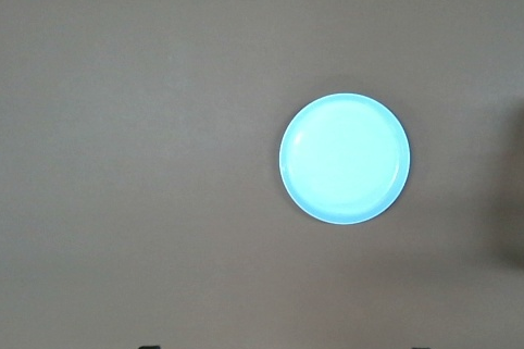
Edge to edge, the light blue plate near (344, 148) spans 185mm.
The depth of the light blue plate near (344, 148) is 610mm.
